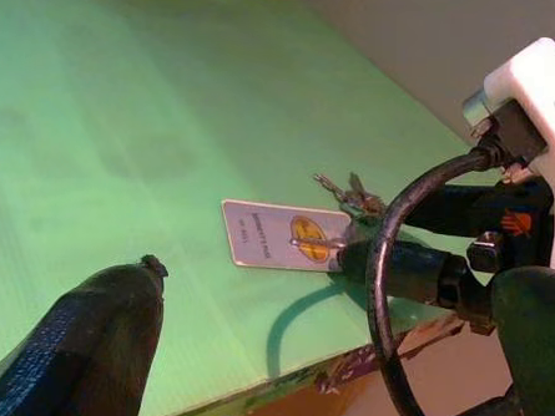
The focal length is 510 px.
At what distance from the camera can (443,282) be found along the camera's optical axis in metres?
0.24

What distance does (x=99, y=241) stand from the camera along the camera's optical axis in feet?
0.82

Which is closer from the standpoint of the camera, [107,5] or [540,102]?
[540,102]

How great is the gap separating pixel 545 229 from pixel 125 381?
6.77 inches

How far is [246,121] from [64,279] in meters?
0.20

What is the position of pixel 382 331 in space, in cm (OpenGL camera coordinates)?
(3.0, -3.6, -14.1)

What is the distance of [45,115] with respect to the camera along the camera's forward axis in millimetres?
312

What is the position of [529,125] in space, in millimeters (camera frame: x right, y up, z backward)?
(87, 28, -172)

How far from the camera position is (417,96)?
54.9 centimetres

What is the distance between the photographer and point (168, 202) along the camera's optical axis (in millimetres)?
288

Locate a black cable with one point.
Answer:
(377, 278)

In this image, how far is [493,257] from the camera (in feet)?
0.67

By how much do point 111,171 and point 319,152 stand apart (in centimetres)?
16.2

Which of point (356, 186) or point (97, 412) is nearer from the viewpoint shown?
point (97, 412)

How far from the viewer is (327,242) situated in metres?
0.31

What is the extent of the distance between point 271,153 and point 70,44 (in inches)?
6.96

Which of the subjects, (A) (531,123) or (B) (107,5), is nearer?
(A) (531,123)

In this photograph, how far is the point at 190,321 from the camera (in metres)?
0.23
